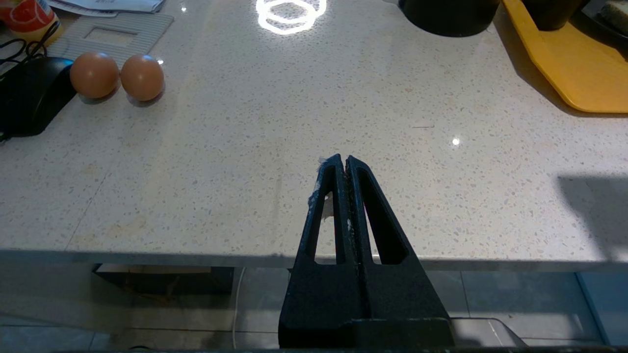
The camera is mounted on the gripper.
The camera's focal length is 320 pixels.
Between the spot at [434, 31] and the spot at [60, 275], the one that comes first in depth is the spot at [434, 31].
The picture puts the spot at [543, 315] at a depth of 40.9 in.
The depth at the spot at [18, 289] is 27.5 in.
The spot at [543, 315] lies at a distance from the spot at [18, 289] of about 58.0 in.
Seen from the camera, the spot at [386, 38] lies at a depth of 17.6 in.
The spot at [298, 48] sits 17.0 in from the camera.
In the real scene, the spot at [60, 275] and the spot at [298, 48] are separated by 32.7 in, point to point.
